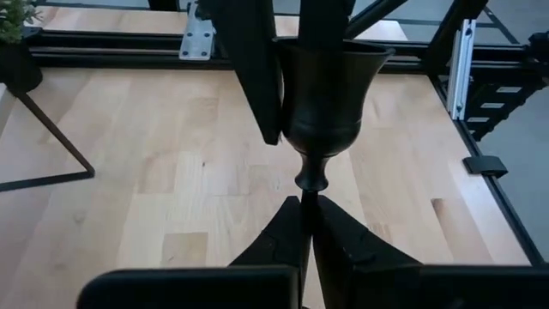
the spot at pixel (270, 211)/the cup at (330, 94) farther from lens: the spot at pixel (270, 211)
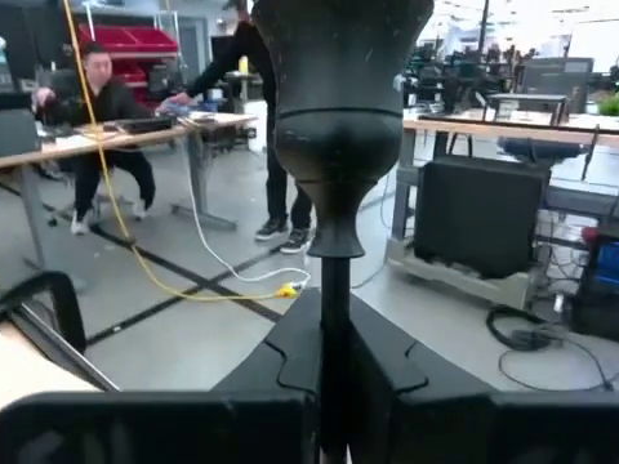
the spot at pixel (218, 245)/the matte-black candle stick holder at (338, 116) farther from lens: the spot at pixel (218, 245)
